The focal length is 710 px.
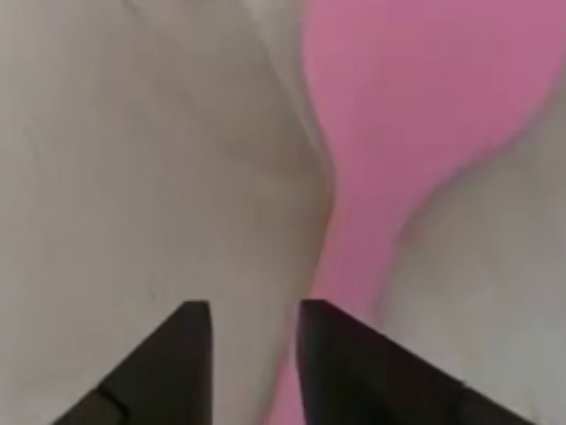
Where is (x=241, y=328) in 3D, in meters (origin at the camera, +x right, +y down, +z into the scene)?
(-0.008, 0.022, 0.134)

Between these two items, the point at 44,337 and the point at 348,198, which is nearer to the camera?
the point at 348,198

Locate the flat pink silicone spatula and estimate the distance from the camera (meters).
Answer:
[439,53], 0.112 meters

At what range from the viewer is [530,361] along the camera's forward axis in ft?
0.412

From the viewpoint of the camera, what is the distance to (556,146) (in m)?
0.114

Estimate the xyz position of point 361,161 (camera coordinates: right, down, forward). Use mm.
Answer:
(12, -8, 119)

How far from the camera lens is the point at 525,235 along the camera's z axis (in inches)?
4.68

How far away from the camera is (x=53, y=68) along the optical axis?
12.4 centimetres

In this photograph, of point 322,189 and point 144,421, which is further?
point 322,189

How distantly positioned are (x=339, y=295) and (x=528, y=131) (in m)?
0.041

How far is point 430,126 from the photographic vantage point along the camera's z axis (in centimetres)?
11.6

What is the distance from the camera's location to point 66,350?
143mm

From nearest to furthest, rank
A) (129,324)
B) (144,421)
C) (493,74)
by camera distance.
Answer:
(144,421) < (493,74) < (129,324)

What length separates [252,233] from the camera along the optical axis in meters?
0.128

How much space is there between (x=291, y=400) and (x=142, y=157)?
0.054 metres

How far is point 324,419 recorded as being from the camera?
3.67 inches

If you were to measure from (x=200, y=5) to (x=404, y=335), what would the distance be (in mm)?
67

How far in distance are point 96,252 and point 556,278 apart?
0.267 ft
